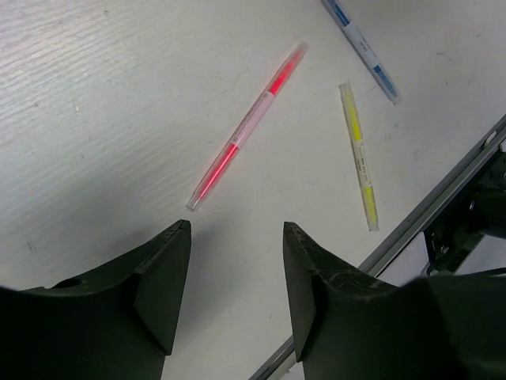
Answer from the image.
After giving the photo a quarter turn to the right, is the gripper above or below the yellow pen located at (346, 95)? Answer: above
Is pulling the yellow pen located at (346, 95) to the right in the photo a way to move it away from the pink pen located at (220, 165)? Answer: yes
